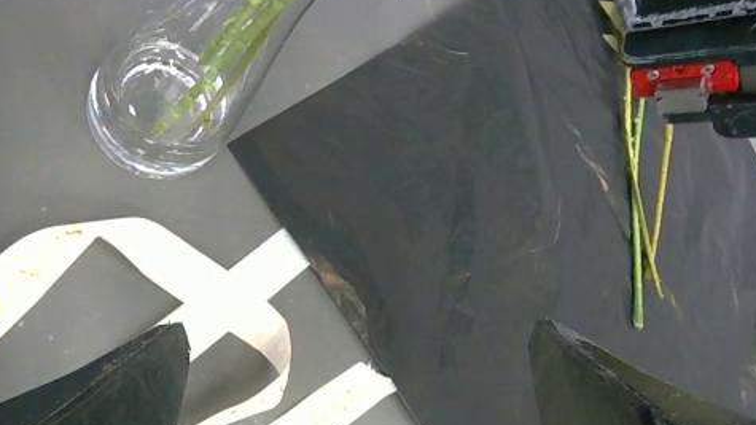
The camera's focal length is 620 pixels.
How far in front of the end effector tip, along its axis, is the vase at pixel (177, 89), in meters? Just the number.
0.195

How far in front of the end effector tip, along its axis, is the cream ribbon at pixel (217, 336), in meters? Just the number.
0.090

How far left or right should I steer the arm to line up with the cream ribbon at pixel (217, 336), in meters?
left by 0.070

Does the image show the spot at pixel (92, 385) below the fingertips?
yes

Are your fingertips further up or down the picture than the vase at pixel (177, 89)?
down

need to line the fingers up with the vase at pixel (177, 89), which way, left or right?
left

